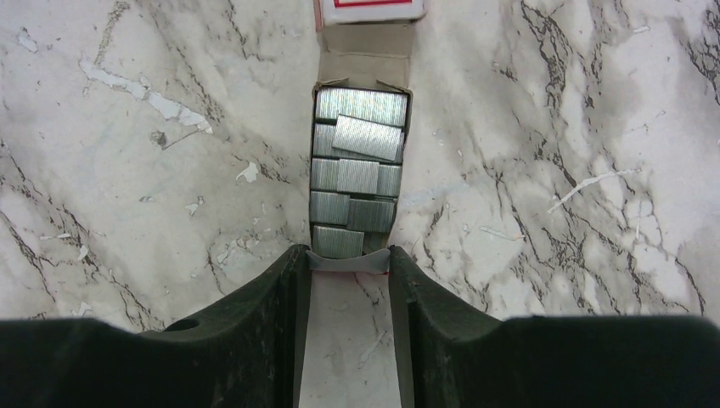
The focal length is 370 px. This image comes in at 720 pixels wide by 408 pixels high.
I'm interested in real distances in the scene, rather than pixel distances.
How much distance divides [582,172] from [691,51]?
0.064 m

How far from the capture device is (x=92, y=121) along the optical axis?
5.62 inches

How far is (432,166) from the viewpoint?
0.494 feet

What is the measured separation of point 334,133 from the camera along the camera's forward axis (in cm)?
13.3

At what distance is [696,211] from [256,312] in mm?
187

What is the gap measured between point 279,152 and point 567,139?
0.118 meters

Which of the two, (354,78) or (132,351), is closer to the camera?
(132,351)

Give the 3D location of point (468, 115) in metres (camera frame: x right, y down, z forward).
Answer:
(0.043, -0.037, 0.148)

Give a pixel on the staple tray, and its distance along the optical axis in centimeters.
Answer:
(357, 161), 13.5 centimeters

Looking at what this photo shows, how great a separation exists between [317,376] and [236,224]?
0.075m

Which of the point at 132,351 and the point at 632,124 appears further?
the point at 632,124

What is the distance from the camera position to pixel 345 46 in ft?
0.449

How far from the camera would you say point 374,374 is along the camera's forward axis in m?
0.163

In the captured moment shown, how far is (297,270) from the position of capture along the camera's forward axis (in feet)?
0.375

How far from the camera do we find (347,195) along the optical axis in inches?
5.41

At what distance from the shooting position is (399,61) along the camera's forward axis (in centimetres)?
13.8

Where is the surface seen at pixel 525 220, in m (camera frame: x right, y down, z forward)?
(0.069, 0.006, 0.156)

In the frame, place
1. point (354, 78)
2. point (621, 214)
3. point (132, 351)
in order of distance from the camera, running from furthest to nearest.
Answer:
point (621, 214) > point (354, 78) > point (132, 351)
